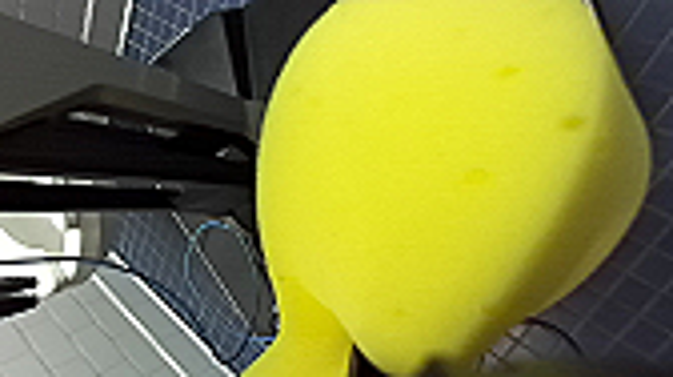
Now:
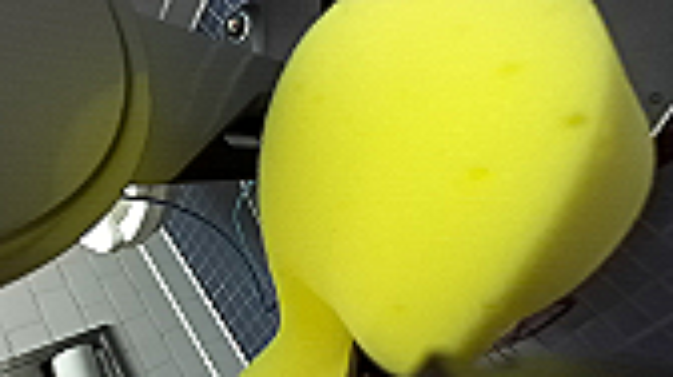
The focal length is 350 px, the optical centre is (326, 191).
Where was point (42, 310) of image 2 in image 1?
out of view
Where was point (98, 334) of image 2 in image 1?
out of view
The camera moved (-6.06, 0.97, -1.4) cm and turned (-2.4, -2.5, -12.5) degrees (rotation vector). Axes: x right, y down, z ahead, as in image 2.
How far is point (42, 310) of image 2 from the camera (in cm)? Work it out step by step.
Match in image 1: out of view, so can't triangulate
Estimated depth ~ 100.8 cm
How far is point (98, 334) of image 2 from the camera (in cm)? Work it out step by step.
Match in image 1: out of view, so can't triangulate
Estimated depth ~ 102.3 cm
